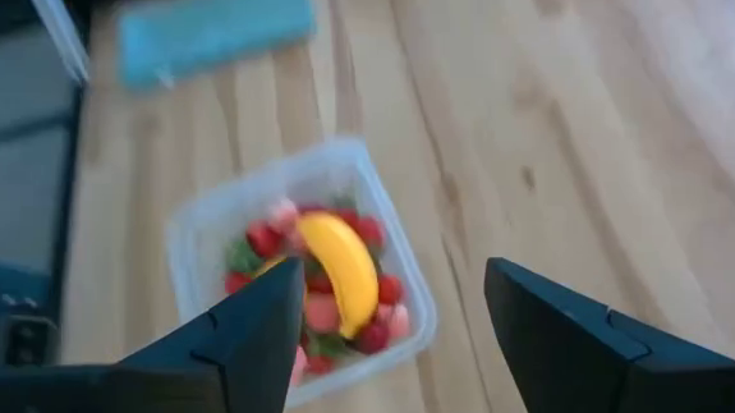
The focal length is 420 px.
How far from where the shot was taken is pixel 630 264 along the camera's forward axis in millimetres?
319

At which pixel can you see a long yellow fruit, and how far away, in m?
(340,272), 0.299 m

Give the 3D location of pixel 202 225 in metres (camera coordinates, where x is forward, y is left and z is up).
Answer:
(0.393, 0.156, -0.018)

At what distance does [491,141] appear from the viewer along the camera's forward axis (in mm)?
374

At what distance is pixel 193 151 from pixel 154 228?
0.281 ft

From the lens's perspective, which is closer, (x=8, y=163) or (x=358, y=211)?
(x=358, y=211)

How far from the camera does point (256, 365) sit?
0.227 feet

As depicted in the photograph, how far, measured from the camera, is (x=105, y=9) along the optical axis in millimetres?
530

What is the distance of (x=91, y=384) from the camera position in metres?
0.034

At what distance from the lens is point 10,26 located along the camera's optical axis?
0.553 meters

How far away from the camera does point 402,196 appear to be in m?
0.369

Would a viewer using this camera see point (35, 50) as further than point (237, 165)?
Yes

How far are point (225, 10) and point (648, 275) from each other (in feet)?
1.636

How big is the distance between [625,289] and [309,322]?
23.9 cm

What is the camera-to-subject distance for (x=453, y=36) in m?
0.422

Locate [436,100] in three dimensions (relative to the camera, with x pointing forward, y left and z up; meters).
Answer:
(0.398, -0.066, 0.101)

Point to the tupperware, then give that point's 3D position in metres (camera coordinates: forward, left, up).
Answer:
(202, 225), at (0.393, 0.156, -0.018)

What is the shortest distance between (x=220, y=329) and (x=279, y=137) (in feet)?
1.189

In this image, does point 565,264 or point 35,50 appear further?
point 35,50
